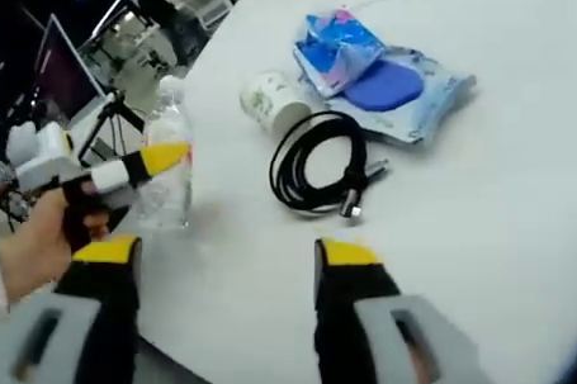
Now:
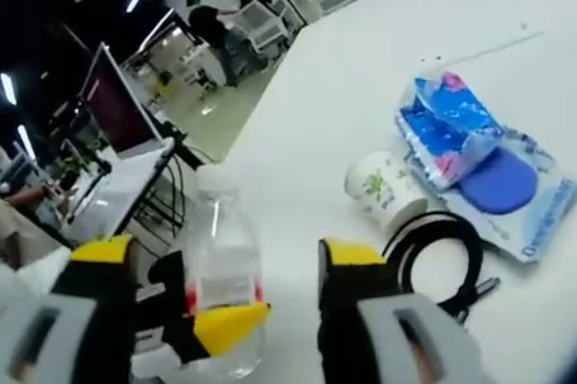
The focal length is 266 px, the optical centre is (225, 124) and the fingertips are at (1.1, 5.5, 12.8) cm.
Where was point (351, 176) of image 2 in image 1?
[245, 98]
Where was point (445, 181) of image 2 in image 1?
[330, 90]
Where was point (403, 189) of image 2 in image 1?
[281, 97]
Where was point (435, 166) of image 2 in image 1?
[322, 80]
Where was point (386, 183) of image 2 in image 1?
[266, 95]
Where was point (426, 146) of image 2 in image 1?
[315, 66]
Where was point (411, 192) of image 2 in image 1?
[287, 98]
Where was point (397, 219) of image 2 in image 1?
[280, 124]
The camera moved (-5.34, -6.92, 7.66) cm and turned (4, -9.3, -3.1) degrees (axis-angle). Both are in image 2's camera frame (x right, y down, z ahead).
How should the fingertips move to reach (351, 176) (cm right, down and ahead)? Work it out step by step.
Match in image 1: (245, 98)
Lens distortion: too large to triangulate
Estimated depth: about 26.1 cm
Right of the camera: about 13.7 cm
Down from the camera: about 5.7 cm
Offset = (right, down, depth) - fingertips = (13.7, 5.7, 26.1) - (1.1, 5.5, 12.8) = (12.6, 0.2, 13.3) cm
If I closed now, would that point be between the fingertips? no
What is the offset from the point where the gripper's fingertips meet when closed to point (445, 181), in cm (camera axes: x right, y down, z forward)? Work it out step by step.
Match in image 1: (330, 90)
Lens distortion: too large to triangulate
Estimated depth: about 19.5 cm
Right of the camera: about 22.3 cm
Down from the camera: about 5.8 cm
Offset = (right, down, depth) - fingertips = (22.3, 5.8, 19.5) - (1.1, 5.5, 12.8) = (21.2, 0.3, 6.7) cm
If I closed now, would that point be between the fingertips? no
